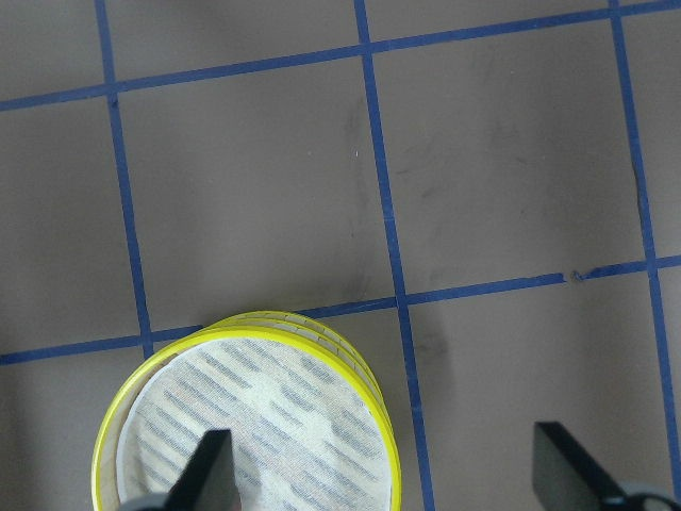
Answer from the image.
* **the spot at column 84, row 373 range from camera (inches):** 18.5
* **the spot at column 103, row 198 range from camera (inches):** 18.4
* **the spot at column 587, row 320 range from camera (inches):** 18.3
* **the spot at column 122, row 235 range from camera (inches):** 18.4
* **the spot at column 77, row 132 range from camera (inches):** 18.3
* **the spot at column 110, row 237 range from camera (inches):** 18.4
